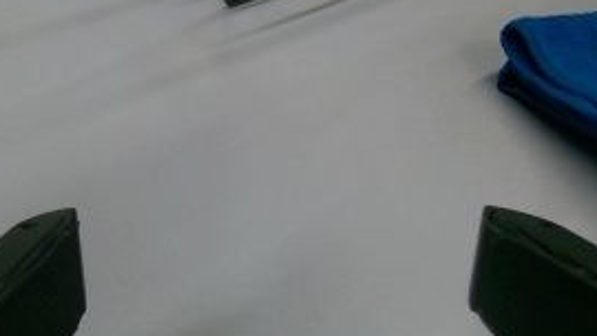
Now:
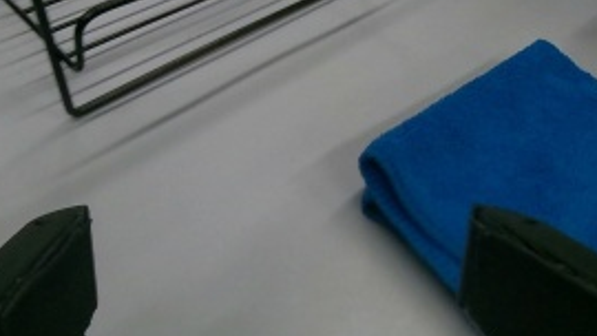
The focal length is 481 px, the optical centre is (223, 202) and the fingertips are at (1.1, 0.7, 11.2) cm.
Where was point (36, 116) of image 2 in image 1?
[196, 3]
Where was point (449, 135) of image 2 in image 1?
[590, 35]
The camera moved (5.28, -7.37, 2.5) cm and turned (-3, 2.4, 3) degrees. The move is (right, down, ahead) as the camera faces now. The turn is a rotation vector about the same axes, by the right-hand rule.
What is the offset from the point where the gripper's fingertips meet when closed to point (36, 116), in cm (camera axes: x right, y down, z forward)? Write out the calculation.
Same point in image 1: (196, 3)
Lens distortion: small
With the camera's turn undone = (196, 3) rotated by (3, -2.4, -3) degrees = (164, -26)
Parallax in y = -26 - 116 = -142 px
Pixels from centre = -26 - 202 = -228 px
Depth = (focal length × move down - pixels from centre × move ahead) / parallax = (481 × (-7.37) - (-228) × 2.5) / (-142) = (-3544.97 - (-570)) / (-142) = -2974.97 / (-142) = 21.0 cm
Right of the camera = (x - centre x) × depth / focal length = (36 - 223) × 21.0 / 481 = -8.2 cm
Down from the camera = (y - centre y) × depth / focal length = (116 - 202) × 21.0 / 481 = -3.8 cm
Offset = (right, down, depth) - fingertips = (-8.2, -3.8, 21.0) - (1.1, 0.7, 11.2) = (-9.3, -4.5, 9.8) cm
Between the fingers? no
